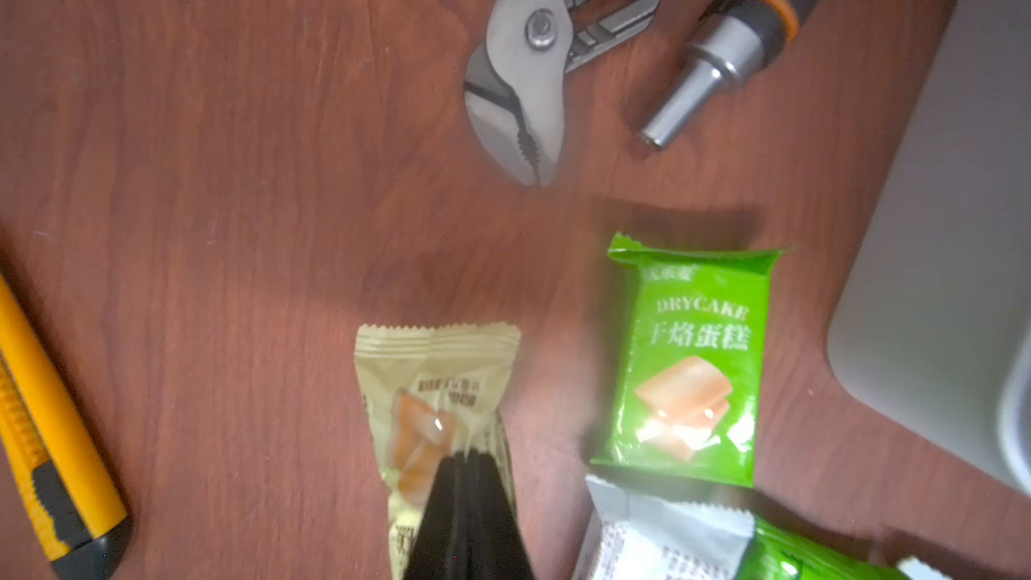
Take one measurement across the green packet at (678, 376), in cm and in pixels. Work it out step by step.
Physical size ≈ 6.9 cm
Edge pixels: (666, 472), (694, 252)
Size in pixels = √((694 − 666)² + (472 − 252)²) = 222 px
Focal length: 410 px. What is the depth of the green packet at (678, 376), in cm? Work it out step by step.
Depth = focal length × physical size / size in pixels = 410 × 6.9 / 222 = 12.7 cm
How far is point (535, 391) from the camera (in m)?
0.15
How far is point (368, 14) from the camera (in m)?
0.15
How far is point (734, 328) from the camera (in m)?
0.13
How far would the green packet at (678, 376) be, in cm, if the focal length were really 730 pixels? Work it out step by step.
Depth = focal length × physical size / size in pixels = 730 × 6.9 / 222 = 22.7 cm
